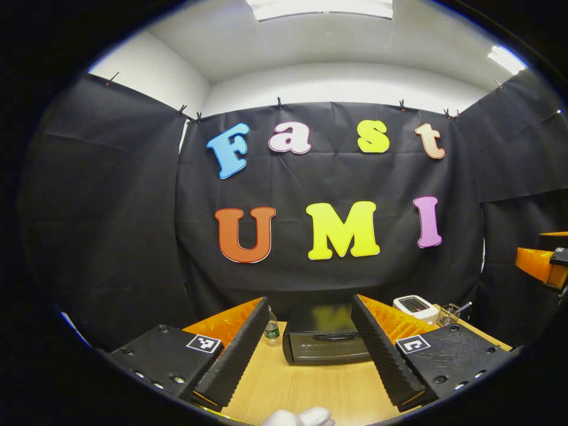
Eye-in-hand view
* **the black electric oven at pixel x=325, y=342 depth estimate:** 40.1 centimetres.
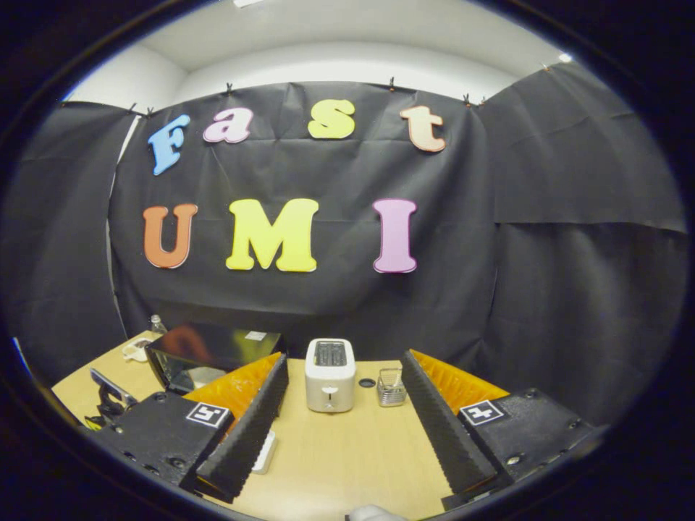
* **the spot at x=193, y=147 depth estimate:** 76.6 centimetres.
